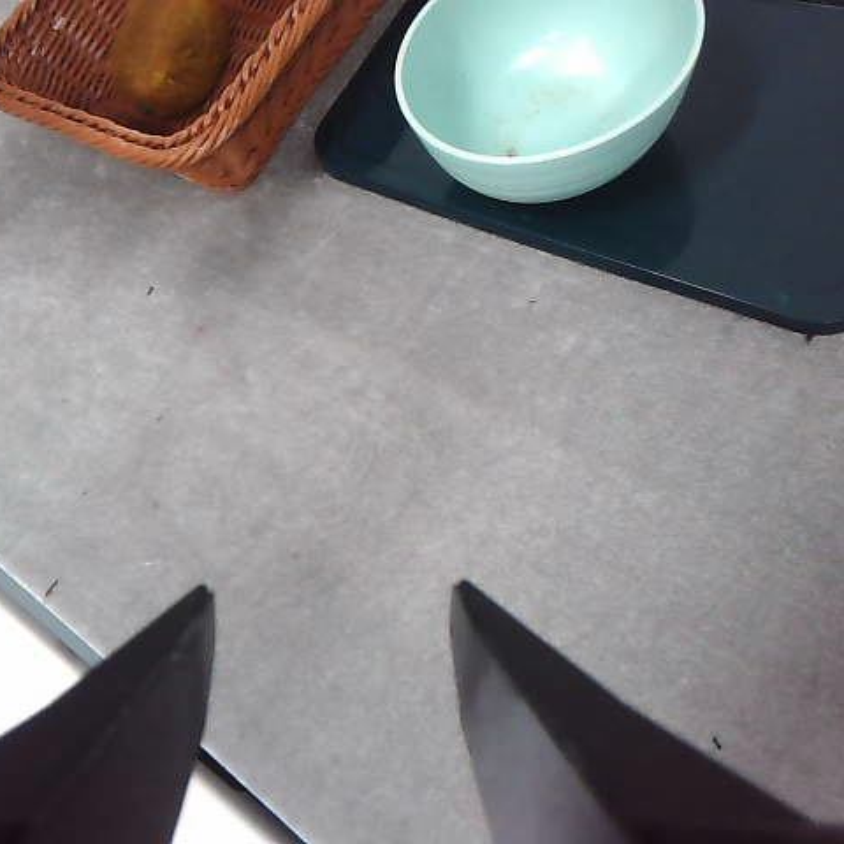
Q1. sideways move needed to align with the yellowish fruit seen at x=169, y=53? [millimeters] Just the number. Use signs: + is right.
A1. -83

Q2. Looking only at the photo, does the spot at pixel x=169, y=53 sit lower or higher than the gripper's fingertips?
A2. higher

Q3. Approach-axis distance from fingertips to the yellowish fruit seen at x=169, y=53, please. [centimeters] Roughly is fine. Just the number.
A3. 35

